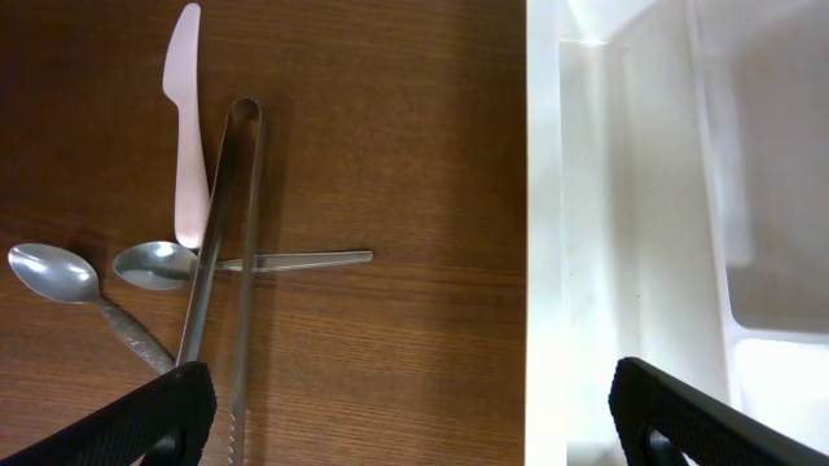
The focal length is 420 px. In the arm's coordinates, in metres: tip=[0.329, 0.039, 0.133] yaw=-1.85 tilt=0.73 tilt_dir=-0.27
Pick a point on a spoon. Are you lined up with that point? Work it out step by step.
Spoon: pixel (53, 271)
Spot straight below the gripper: (415, 364)
Error right in the picture ≈ -0.195 m
Error up in the picture ≈ 0.045 m
Picture right, in the arm's axes = (cos(yaw), sin(yaw)) = (cos(-1.85), sin(-1.85)) = (-0.276, -0.961)
Picture up, in the arm's axes = (-sin(yaw), cos(yaw)) = (0.961, -0.276)
Move = error right × picture right + error up × picture up = -0.195 × (-0.276, -0.961) + 0.045 × (0.961, -0.276) = (0.097, 0.175) m
Target = tip + move = (0.329, 0.039) + (0.097, 0.175) = (0.426, 0.214) m
Length of the move = √(0.097² + 0.175²) = 0.200 m
Lined up (within 0.02 m)? 0.200 ≥ 0.02, so no
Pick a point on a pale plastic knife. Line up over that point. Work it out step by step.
Pale plastic knife: pixel (179, 65)
Spot straight below the gripper: (415, 364)
Error right in the picture ≈ -0.159 m
Error up in the picture ≈ 0.187 m
Picture right, in the arm's axes = (cos(yaw), sin(yaw)) = (cos(-1.85), sin(-1.85)) = (-0.276, -0.961)
Picture up, in the arm's axes = (-sin(yaw), cos(yaw)) = (0.961, -0.276)
Move = error right × picture right + error up × picture up = -0.159 × (-0.276, -0.961) + 0.187 × (0.961, -0.276) = (0.224, 0.101) m
Target = tip + move = (0.329, 0.039) + (0.224, 0.101) = (0.553, 0.140) m
Length of the move = √(0.224² + 0.101²) = 0.246 m
Lined up to begin with (within 0.02 m)? 0.246 ≥ 0.02, so no
